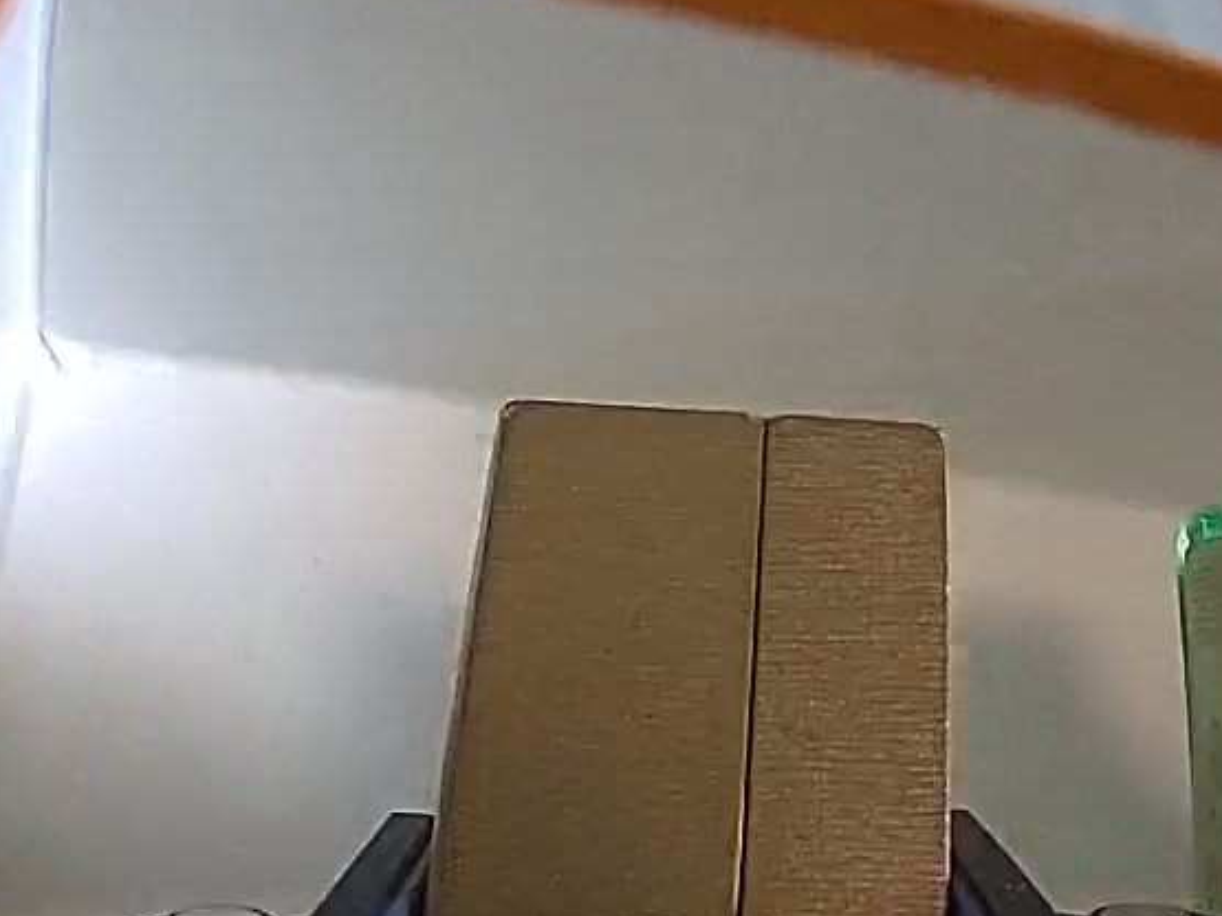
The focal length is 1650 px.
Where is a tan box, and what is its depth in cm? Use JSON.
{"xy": [692, 773], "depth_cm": 13.4}
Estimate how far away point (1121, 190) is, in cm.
26.6
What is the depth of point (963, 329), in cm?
29.6
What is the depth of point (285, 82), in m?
0.236
